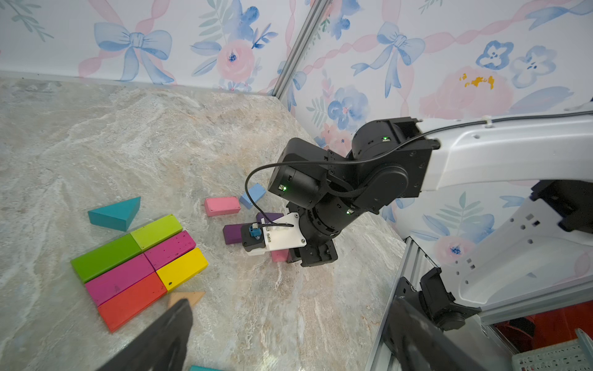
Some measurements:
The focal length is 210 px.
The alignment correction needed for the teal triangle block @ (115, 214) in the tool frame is 9.1 inches to the left and 2.5 inches down.
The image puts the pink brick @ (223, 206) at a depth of 15.1 inches.
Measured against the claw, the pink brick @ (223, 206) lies left.
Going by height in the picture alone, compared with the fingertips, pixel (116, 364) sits lower.
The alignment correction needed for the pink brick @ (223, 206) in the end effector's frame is 5.0 inches to the left and 4.4 inches down.
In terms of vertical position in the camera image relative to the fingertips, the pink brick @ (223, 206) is further up.
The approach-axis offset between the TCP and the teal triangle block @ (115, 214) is 6.6 inches.
